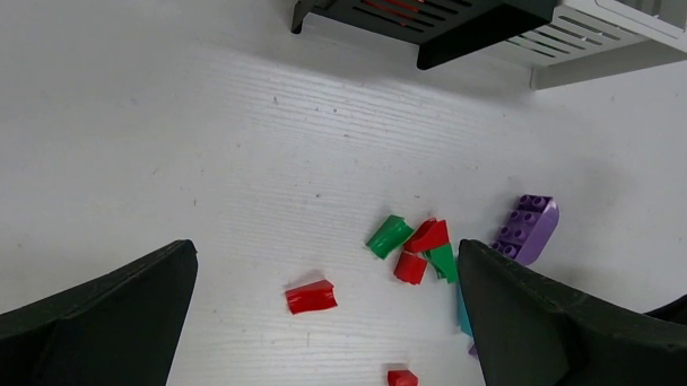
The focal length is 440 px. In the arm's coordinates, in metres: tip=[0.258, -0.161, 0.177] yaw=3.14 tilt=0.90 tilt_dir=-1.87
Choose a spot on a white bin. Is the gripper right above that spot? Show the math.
White bin: pixel (623, 11)
Spot straight below the gripper: (251, 216)
Gap right in the picture ≈ 0.180 m
Gap up in the picture ≈ 0.112 m
Picture right, in the arm's axes = (cos(yaw), sin(yaw)) = (cos(3.14), sin(3.14)) = (-1.000, 0.002)
Picture up, in the arm's axes = (-sin(yaw), cos(yaw)) = (-0.002, -1.000)
Move = gap right · picture right + gap up · picture up = 0.180 · (-1.000, 0.002) + 0.112 · (-0.002, -1.000) = (-0.180, -0.112) m
Target = tip + move = (0.258, -0.161) + (-0.180, -0.112) = (0.078, -0.273) m
Length of the move = √((-0.180)² + (-0.112)²) = 0.212 m
Lined up (within 0.02 m)? 0.212 ≥ 0.02, so no
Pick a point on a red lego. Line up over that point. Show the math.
Red lego: pixel (401, 380)
Spot straight below the gripper: (251, 216)
Gap right in the picture ≈ 0.114 m
Gap up in the picture ≈ -0.134 m
Picture right, in the arm's axes = (cos(yaw), sin(yaw)) = (cos(3.14), sin(3.14)) = (-1.000, 0.002)
Picture up, in the arm's axes = (-sin(yaw), cos(yaw)) = (-0.002, -1.000)
Move = gap right · picture right + gap up · picture up = 0.114 · (-1.000, 0.002) + (-0.134) · (-0.002, -1.000) = (-0.114, 0.134) m
Target = tip + move = (0.258, -0.161) + (-0.114, 0.134) = (0.144, -0.027) m
Length of the move = √((-0.114)² + 0.134²) = 0.176 m
Lined up before the move (within 0.02 m)? 0.176 ≥ 0.02, so no
